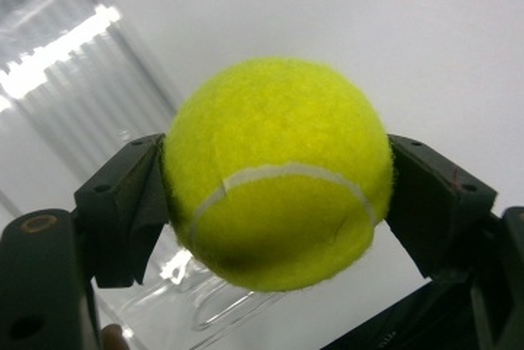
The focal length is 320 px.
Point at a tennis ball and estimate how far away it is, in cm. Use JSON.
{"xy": [277, 153], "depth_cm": 6.9}
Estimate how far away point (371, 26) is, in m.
0.223
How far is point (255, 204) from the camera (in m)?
0.071
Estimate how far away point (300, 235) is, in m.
0.076
